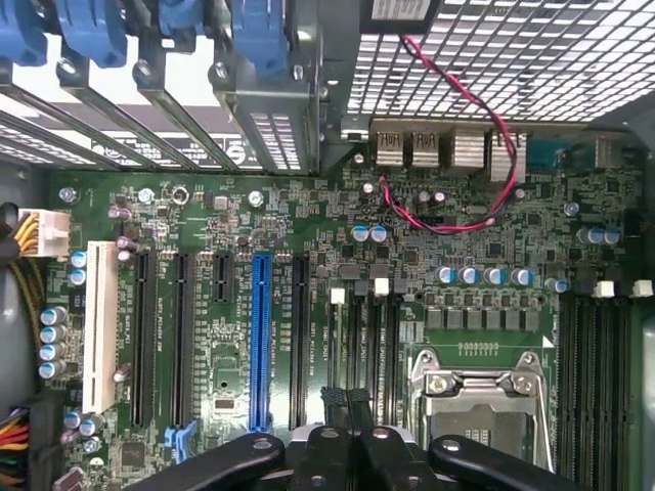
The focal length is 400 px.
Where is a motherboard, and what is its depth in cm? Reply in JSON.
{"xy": [271, 292], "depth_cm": 21.6}
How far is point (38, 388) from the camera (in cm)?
21.5
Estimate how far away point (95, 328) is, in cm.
20.5
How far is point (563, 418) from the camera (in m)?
0.22
